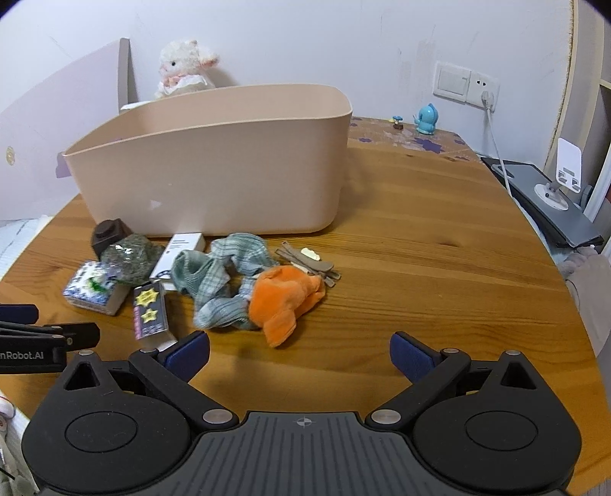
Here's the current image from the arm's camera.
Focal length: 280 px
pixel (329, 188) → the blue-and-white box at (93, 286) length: 215 mm.
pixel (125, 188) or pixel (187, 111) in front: Pixel (125, 188).
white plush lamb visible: Yes.
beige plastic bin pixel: (214, 168)
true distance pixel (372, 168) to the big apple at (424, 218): No big apple in this image.
